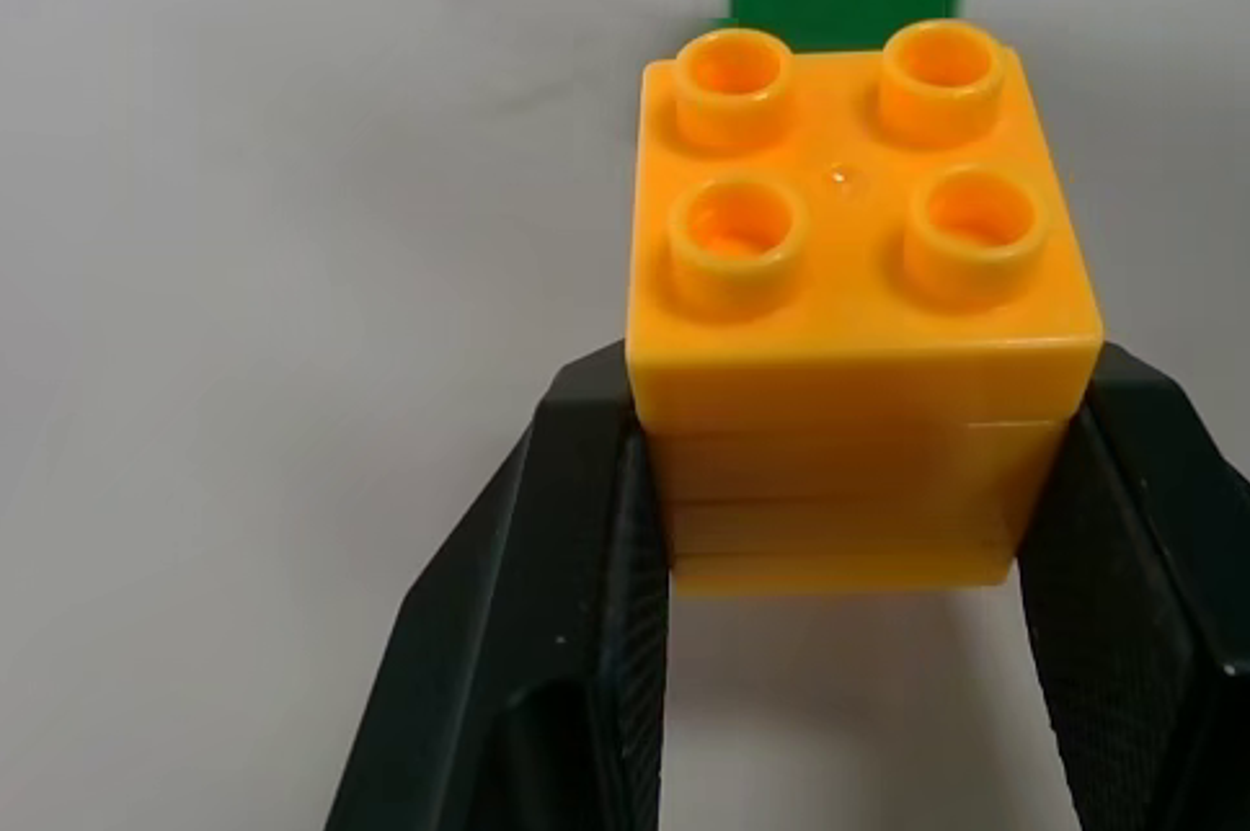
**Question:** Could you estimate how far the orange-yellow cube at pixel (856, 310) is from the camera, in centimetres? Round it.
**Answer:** 7

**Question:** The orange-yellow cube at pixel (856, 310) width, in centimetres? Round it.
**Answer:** 3

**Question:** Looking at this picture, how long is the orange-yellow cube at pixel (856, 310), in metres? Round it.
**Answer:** 0.05

